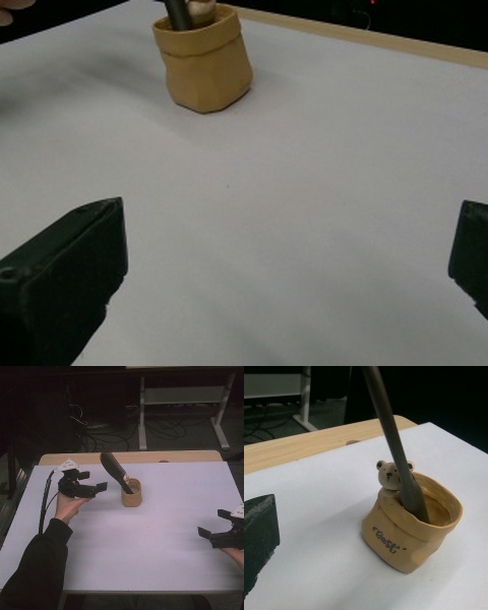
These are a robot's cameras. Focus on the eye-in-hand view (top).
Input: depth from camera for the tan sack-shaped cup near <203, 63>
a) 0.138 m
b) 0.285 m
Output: b
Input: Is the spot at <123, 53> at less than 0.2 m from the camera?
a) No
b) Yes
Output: a
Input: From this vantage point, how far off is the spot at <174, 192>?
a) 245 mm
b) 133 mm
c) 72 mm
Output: a
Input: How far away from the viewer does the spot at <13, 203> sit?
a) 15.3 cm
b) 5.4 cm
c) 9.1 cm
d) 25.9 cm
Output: d
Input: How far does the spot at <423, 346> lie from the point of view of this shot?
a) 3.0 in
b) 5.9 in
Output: b
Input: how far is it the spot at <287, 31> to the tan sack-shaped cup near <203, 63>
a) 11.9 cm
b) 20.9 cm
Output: b
